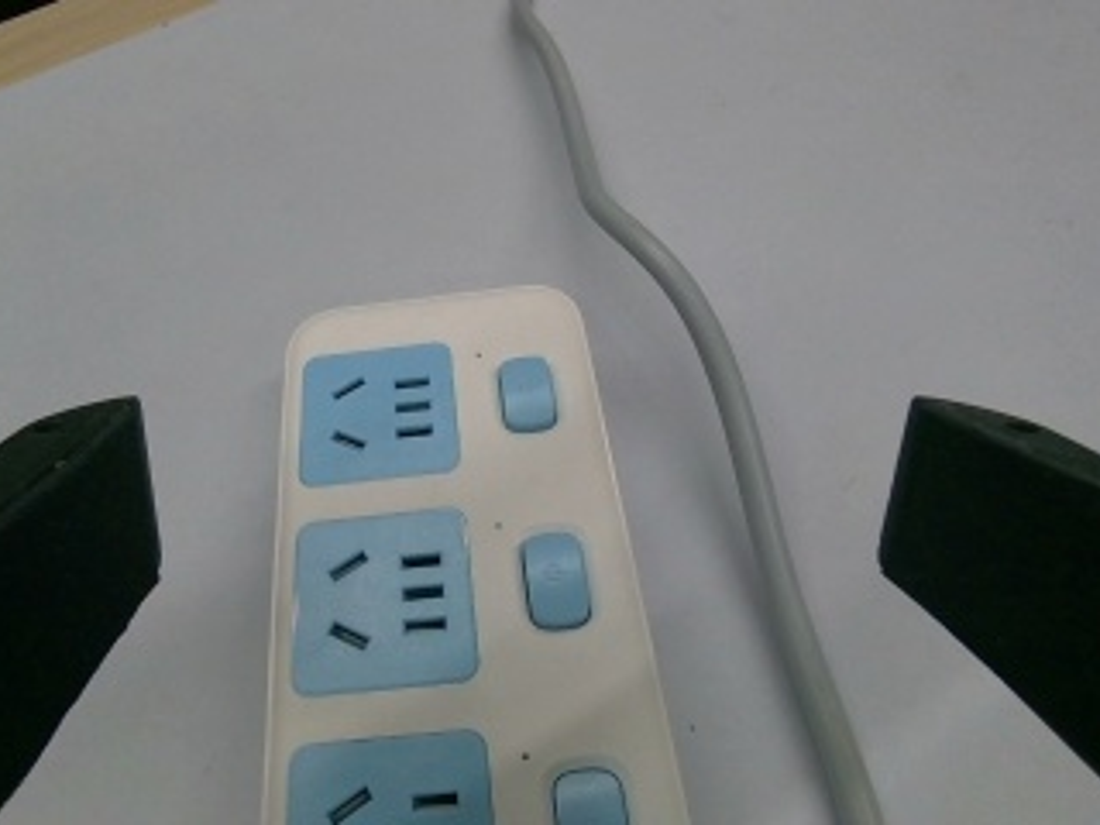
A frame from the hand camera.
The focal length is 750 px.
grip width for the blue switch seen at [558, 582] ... 1.1 centimeters
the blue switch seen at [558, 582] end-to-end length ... 1.7 centimeters
